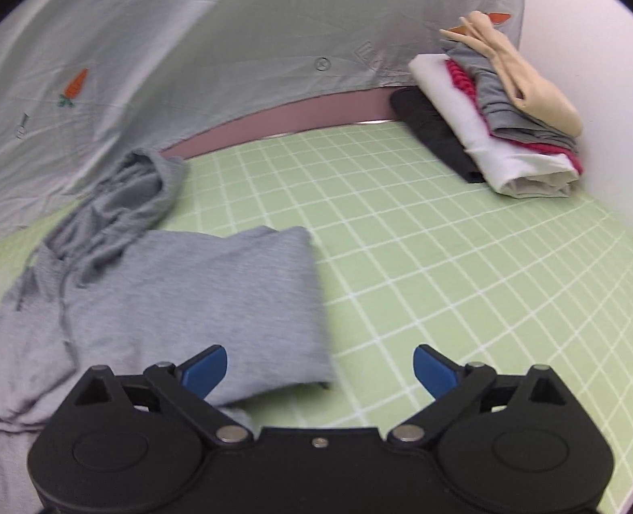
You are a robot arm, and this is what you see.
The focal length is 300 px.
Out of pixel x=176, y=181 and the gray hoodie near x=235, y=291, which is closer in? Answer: gray hoodie near x=235, y=291
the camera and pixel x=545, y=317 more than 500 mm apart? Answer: no
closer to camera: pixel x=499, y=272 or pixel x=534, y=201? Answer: pixel x=499, y=272
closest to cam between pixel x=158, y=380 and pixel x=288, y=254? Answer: pixel x=158, y=380
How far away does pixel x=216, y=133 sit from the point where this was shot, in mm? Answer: 469
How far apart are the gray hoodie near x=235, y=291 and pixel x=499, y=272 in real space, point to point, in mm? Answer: 257
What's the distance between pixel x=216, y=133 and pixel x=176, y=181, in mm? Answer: 149
